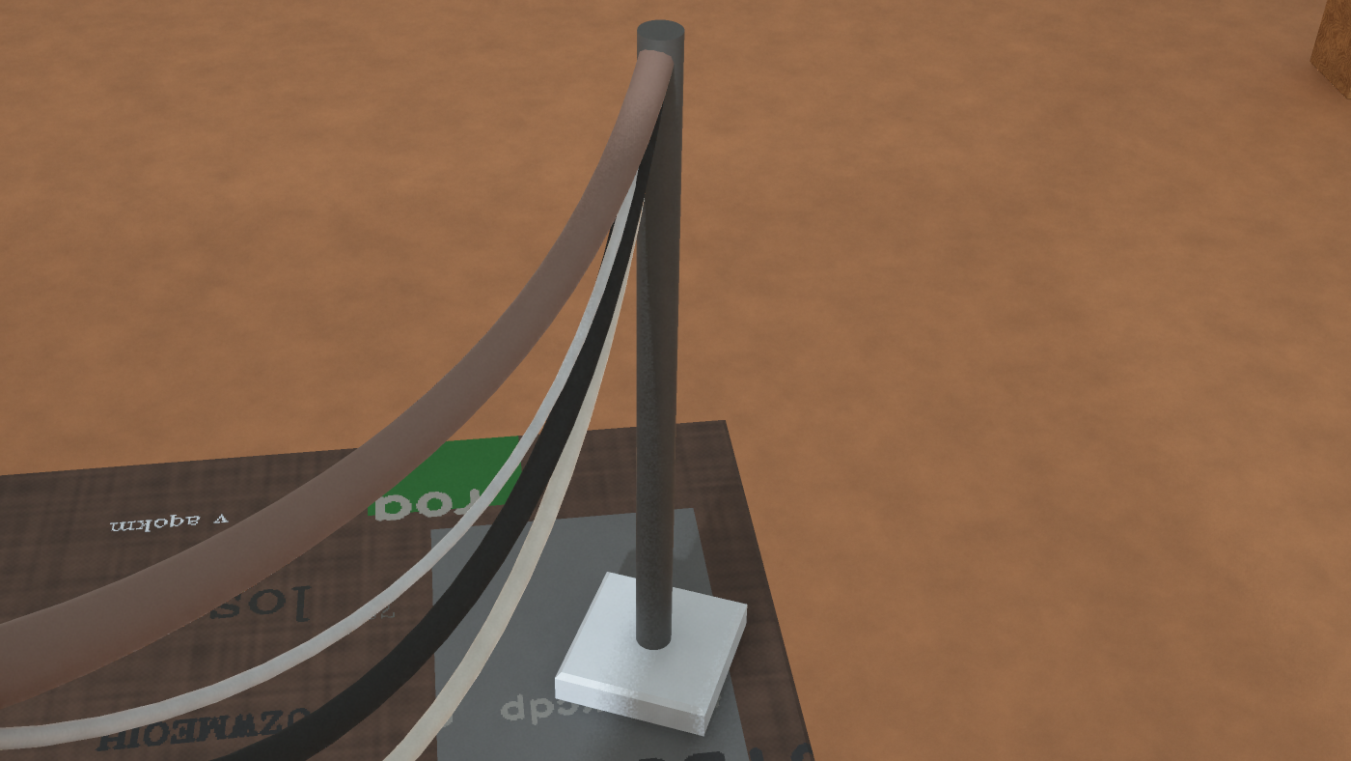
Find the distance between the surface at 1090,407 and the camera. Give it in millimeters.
1740
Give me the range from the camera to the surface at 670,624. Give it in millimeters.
593
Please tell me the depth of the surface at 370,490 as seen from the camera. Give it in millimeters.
301
